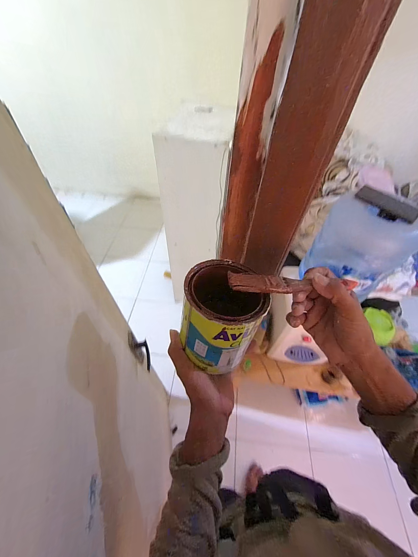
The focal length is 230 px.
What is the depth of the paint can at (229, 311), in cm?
30.0
